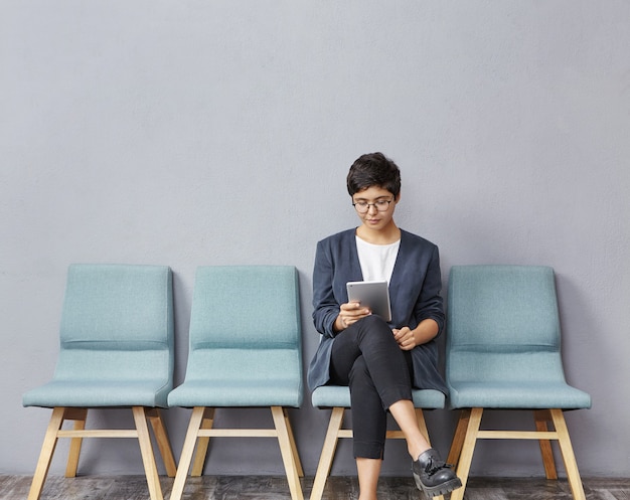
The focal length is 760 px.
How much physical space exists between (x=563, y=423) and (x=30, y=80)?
2.53 meters

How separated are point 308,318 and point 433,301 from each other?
58cm

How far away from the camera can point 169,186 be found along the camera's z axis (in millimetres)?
3199

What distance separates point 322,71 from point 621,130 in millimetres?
1260

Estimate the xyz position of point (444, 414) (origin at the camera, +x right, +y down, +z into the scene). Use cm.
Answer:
(54, 68, 315)

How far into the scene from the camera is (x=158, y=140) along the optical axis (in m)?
3.20

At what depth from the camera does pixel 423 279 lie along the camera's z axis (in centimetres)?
283

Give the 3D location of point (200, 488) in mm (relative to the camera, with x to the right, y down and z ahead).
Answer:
(-444, 927, 2961)

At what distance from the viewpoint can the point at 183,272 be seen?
320cm

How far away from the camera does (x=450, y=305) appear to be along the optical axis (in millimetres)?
3068

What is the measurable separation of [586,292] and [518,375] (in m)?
0.48

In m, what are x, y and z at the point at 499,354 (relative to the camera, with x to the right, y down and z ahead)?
(0.74, 0.42, 3.04)

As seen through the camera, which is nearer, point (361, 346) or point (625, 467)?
point (361, 346)

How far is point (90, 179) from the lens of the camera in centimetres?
321

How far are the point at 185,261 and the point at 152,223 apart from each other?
209 mm

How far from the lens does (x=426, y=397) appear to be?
258cm

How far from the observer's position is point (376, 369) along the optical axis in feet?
7.86

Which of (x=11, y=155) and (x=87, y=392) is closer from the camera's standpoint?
(x=87, y=392)

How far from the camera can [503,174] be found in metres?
3.15

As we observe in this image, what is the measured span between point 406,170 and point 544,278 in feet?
2.34
